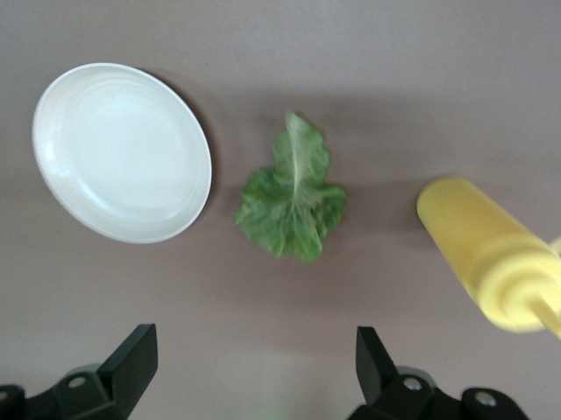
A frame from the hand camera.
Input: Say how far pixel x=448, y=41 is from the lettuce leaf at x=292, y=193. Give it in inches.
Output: 8.2 inches
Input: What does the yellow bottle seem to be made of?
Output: It seems to be made of plastic.
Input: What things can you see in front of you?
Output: A white plate, a green leaf, a yellow squeeze bottle and your black gripper fingers.
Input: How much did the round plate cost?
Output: Can't tell from the photo.
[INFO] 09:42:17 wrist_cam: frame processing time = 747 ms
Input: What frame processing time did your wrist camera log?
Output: 747 ms
